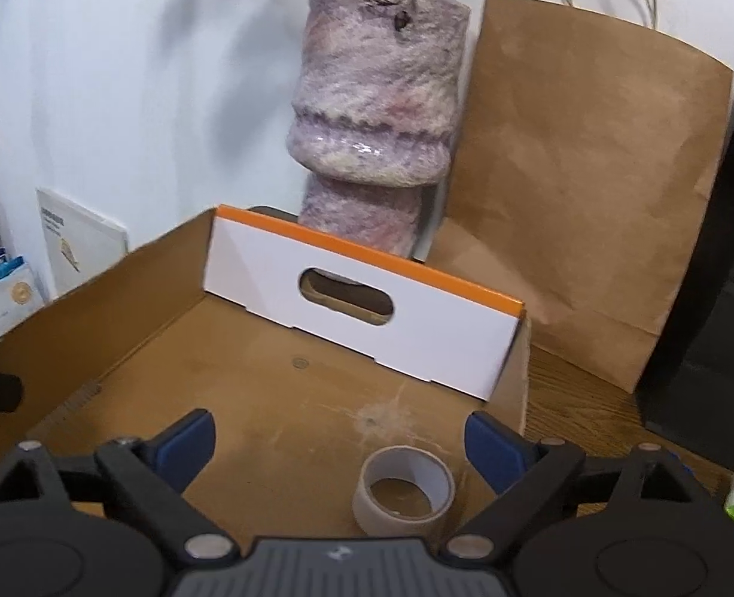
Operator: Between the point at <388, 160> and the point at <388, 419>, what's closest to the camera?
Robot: the point at <388, 419>
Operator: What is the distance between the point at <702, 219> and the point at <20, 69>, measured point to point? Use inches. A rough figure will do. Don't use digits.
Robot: forty-nine inches
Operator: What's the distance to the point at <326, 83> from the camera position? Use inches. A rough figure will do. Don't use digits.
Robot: eleven inches
